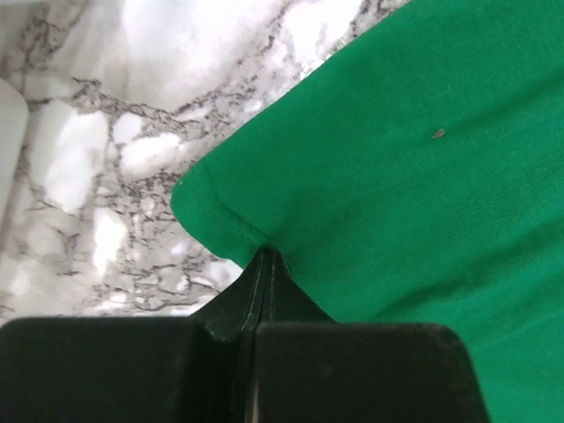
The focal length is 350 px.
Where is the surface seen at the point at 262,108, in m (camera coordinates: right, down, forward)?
(-0.008, -0.039, 0.127)

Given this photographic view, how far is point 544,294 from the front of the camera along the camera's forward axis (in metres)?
0.136

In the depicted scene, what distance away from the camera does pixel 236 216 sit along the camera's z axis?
0.476 feet

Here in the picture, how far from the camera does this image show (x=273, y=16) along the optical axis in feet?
0.371

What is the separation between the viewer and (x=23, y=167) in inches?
6.41

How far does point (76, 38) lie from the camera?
13.1cm

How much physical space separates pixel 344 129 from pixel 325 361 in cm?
10.2

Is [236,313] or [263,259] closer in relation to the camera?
[236,313]

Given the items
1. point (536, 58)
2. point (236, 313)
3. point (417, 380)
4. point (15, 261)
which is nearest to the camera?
point (417, 380)

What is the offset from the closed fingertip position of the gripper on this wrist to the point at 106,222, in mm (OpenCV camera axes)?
(-80, -15, 17)

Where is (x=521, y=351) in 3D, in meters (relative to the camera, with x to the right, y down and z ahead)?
(0.104, 0.059, 0.150)

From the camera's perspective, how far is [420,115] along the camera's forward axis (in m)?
0.117

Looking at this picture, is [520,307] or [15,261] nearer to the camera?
[520,307]

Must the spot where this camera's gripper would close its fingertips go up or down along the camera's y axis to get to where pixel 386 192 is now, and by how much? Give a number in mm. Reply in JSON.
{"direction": "up", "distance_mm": 28}

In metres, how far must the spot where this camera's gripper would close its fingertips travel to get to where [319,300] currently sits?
0.031

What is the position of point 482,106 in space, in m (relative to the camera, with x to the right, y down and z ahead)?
(0.065, -0.036, 0.113)

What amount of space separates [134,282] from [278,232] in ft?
0.290

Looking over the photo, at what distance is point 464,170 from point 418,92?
0.110 ft

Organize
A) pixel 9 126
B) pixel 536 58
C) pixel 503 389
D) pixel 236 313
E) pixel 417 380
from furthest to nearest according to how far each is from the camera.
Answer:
pixel 503 389, pixel 9 126, pixel 536 58, pixel 236 313, pixel 417 380

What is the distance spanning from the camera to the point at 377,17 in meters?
0.107

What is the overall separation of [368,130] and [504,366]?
0.411 ft

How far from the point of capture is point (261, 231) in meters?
0.147

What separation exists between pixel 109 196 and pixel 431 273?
147 mm

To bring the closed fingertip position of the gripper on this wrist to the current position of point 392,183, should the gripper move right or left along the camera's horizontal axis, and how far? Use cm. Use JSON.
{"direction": "right", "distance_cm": 4.7}

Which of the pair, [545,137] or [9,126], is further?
[9,126]

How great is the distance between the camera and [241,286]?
10.1 cm

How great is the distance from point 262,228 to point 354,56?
7.4 cm
